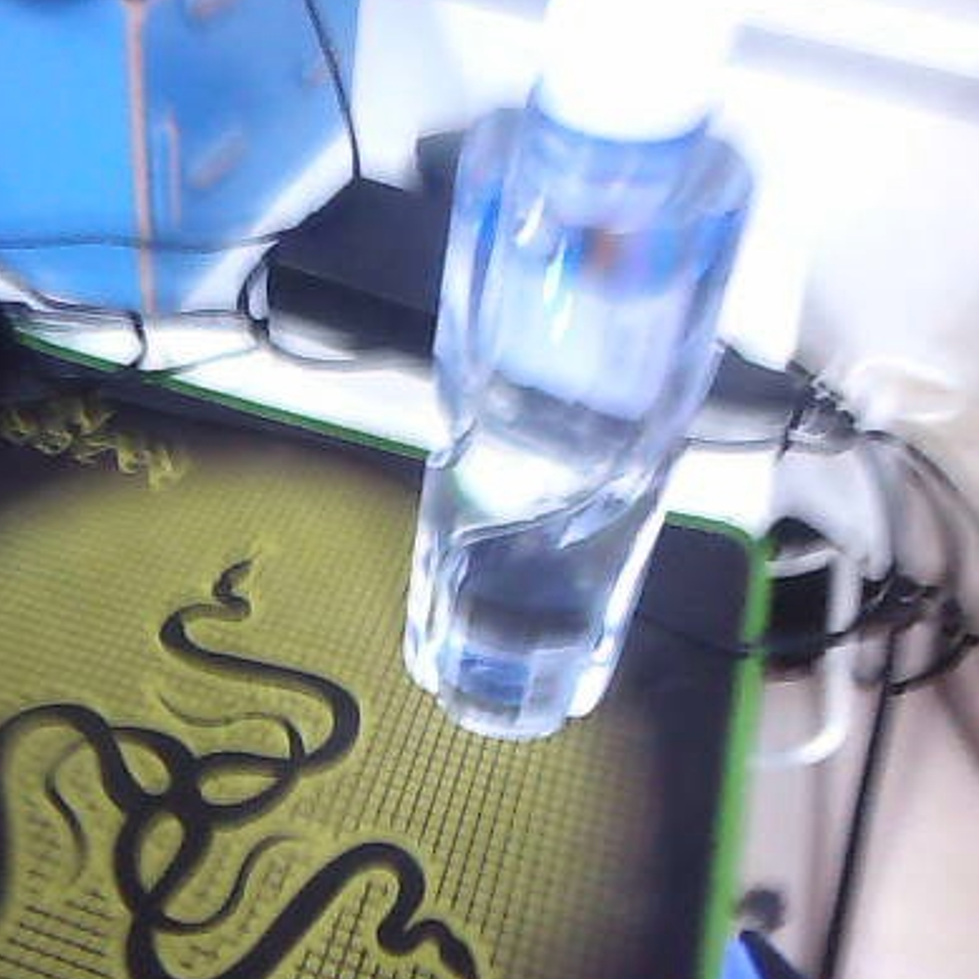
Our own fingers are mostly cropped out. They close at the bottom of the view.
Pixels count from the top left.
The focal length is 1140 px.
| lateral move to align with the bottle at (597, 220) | Right: 4.2 centimetres |
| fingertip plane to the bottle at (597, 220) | 14.0 centimetres |
